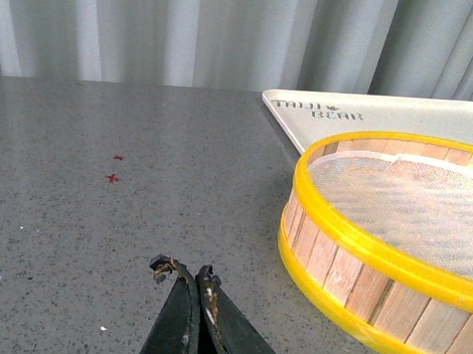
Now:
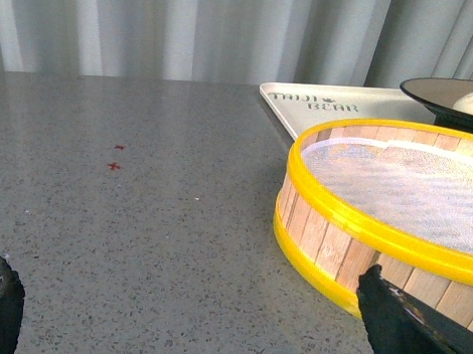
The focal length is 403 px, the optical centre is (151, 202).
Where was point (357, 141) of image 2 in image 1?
[365, 154]
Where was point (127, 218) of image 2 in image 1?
[125, 235]
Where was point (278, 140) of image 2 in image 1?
[281, 150]
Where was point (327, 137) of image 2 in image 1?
[334, 150]
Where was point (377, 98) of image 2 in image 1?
[384, 106]
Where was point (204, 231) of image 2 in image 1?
[206, 250]
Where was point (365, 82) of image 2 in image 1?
[370, 89]
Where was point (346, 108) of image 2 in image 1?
[351, 116]
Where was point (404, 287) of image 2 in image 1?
[419, 318]
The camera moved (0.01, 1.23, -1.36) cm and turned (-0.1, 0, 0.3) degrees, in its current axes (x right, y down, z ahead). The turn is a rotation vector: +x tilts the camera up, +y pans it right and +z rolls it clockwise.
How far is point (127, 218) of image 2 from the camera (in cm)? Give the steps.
Same point in image 1: (125, 235)
Lens distortion: small
Corrected for the turn = (125, 235) rotated by (0.1, 0, -0.3) degrees = (125, 234)
Shift in y = 234 - 218 = 16 px
Pixels from centre = 234 - 202 = 32 px
Depth = (focal length * move down - pixels from centre * move ahead) / shift = (403 * 1.23 - 32 * (-1.36)) / 16 = (495.69 - (-43.52)) / 16 = 539.21 / 16 = 33.7 cm
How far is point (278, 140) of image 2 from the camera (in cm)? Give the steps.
Same point in image 1: (281, 150)
Lens distortion: small
Corrected for the turn = (281, 150) rotated by (0.1, 0, -0.3) degrees = (281, 149)
Shift in y = 149 - 140 = 9 px, too small to triangulate
Depth by eye ≈ 49.2 cm
